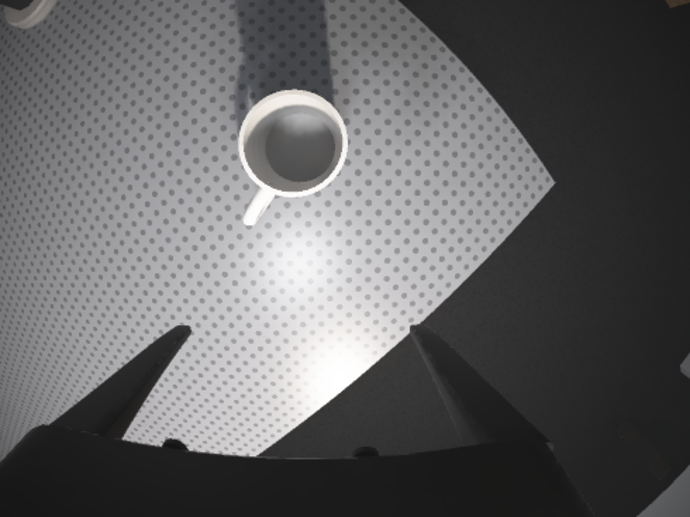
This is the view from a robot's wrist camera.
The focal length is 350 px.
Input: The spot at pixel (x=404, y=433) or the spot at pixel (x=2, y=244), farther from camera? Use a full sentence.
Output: Seen from the camera, of the spot at pixel (x=404, y=433) and the spot at pixel (x=2, y=244) the further one is the spot at pixel (x=404, y=433).
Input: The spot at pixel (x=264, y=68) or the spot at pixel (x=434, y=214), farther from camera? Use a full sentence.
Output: Seen from the camera, of the spot at pixel (x=264, y=68) and the spot at pixel (x=434, y=214) the further one is the spot at pixel (x=434, y=214).
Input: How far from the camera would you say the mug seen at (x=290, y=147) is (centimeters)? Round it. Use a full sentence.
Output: In this image, the depth of the mug seen at (x=290, y=147) is roughly 30 cm.
